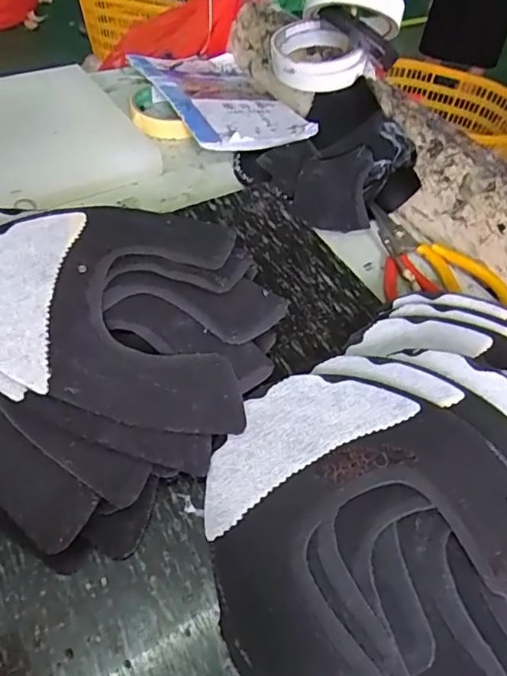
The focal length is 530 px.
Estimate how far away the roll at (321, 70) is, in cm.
52.0
